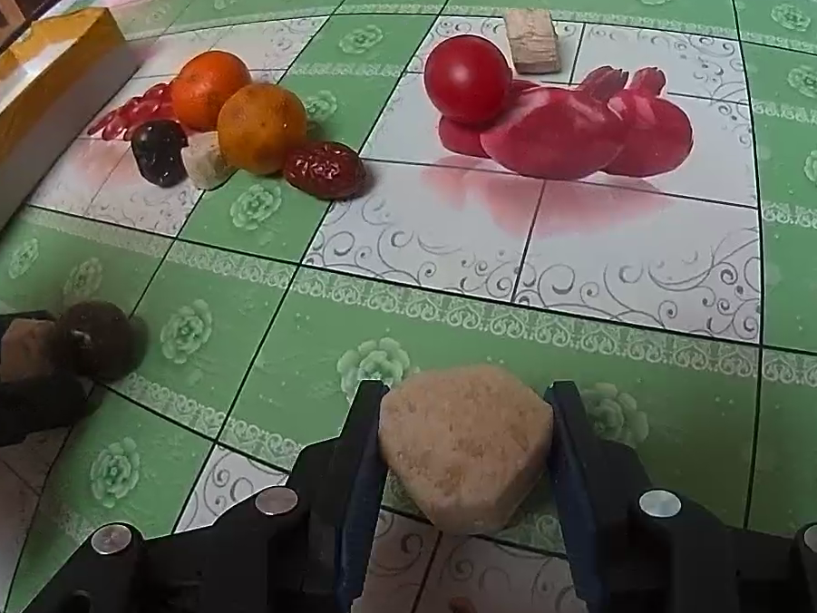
Seen from in front of a backlit sign showing this photo, does the wrinkled red date appear to the left or right of the beige wedge-shaped chunk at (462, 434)?
Answer:
left
To make the wrinkled red date as far from the camera as the beige wedge-shaped chunk, which way would the wrinkled red date need to move, toward the camera or away from the camera?
Answer:
toward the camera
If the wrist camera were rolled a full turn about its viewing axis before the shot, which side of the wrinkled red date would the beige wedge-shaped chunk appear on, right or left?
Answer:
right
